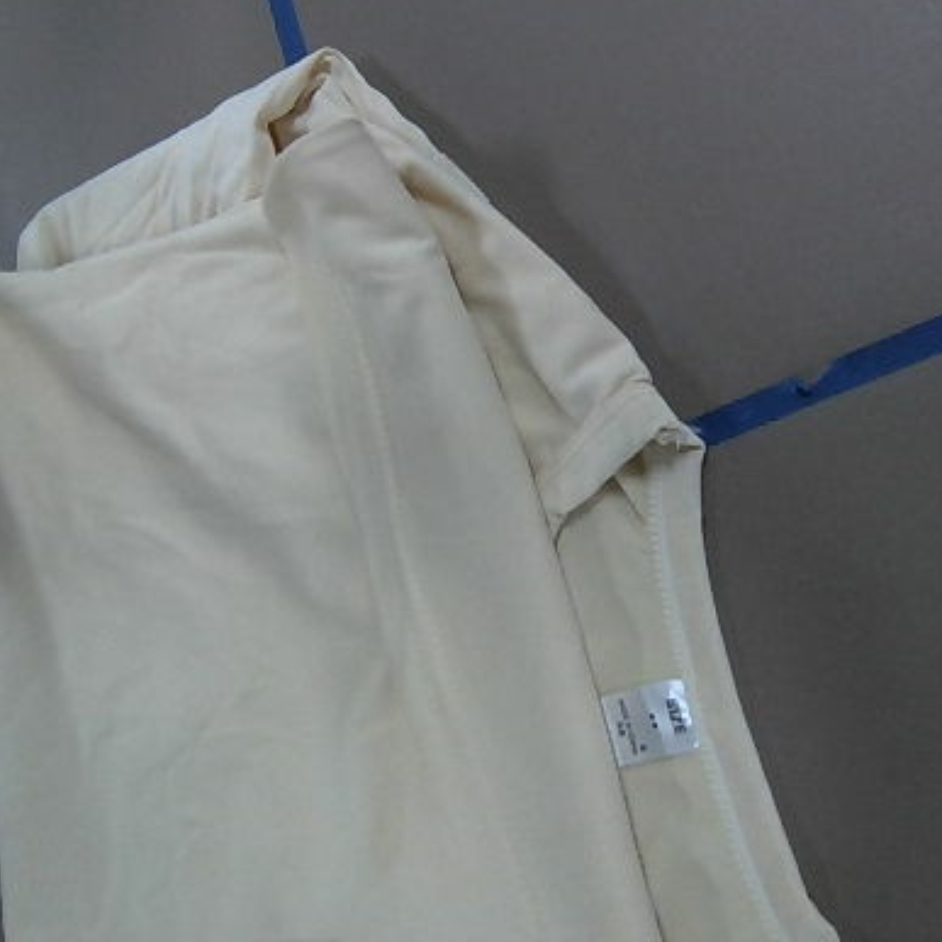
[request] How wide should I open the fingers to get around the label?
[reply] 25 millimetres
